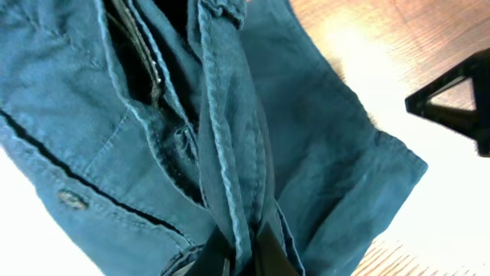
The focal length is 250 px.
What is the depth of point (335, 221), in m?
0.244
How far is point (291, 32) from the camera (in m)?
0.266
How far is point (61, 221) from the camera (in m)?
0.212
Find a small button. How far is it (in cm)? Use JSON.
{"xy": [73, 200], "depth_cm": 20.7}
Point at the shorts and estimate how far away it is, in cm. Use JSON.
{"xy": [153, 115], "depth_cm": 21.8}
